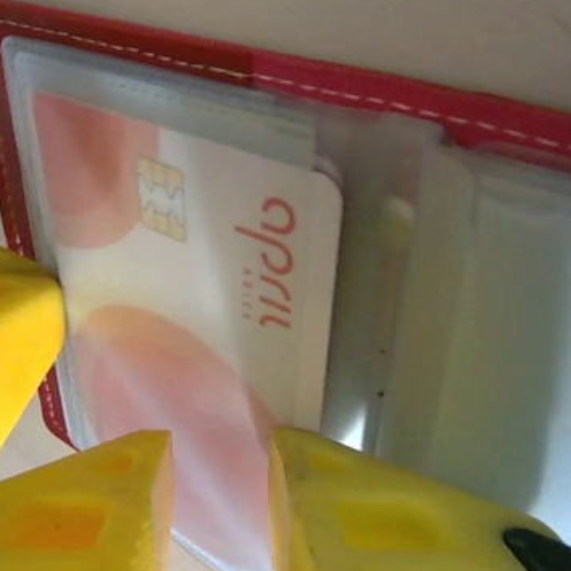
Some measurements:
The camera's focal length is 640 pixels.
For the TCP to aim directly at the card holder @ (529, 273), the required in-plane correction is 3 cm to the right and 4 cm up.
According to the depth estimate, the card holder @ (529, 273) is 6 cm from the camera.
